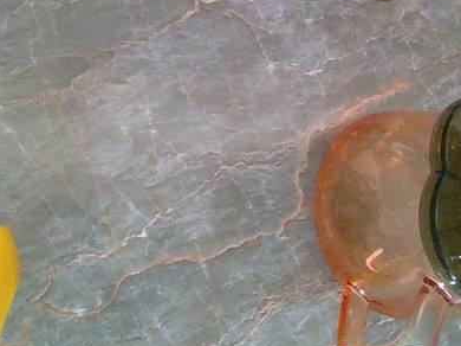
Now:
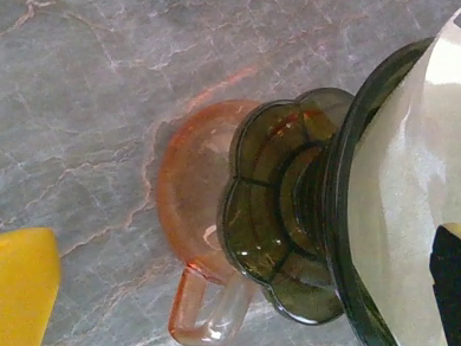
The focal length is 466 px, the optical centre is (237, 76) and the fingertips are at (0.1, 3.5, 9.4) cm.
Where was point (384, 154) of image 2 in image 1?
out of view
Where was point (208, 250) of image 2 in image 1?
[365, 271]
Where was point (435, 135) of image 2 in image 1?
out of view
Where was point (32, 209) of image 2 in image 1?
[188, 202]
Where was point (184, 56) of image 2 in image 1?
[338, 64]
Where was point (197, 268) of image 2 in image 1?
[358, 288]
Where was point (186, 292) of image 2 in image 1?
[351, 308]
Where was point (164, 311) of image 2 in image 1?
[312, 336]
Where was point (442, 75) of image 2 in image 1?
out of view
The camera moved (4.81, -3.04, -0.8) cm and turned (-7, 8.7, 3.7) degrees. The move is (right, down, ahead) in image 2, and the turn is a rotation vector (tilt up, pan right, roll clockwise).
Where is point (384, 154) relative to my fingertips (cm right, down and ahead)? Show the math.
In image 1: out of view, so can't triangulate
Depth by eye ≈ 10.5 cm
Right of the camera = (x - centre x) * depth / focal length = (384 - 237) * 10.5 / 466 = 3.3 cm
Down from the camera = (y - centre y) * depth / focal length = (154 - 76) * 10.5 / 466 = 1.8 cm
Offset = (right, down, depth) - fingertips = (3.3, 1.8, 10.5) - (0.1, 3.5, 9.4) = (3.2, -1.7, 1.1) cm
Would closing now pinch that exact spot? no
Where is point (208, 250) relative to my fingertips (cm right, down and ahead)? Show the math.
In image 1: (365, 271)
Lens distortion: small
Without the rotation = (365, 271) rotated by (7, -8.7, -3.7) degrees = (297, 197)
Shift in x = 297 - 208 = 89 px
Pixels from centre = 297 - 237 = 60 px
Depth = (focal length * move right - pixels from centre * move ahead) / shift = (466 * 4.81 - 60 * (-0.8)) / 89 = (2241.46 - (-48)) / 89 = 2289.46 / 89 = 25.7 cm
Right of the camera = (x - centre x) * depth / focal length = (208 - 237) * 25.7 / 466 = -1.6 cm
Down from the camera = (y - centre y) * depth / focal length = (250 - 76) * 25.7 / 466 = 9.6 cm
Offset = (right, down, depth) - fingertips = (-1.6, 9.6, 25.7) - (0.1, 3.5, 9.4) = (-1.7, 6.1, 16.3) cm
Would closing now pinch that exact spot? no
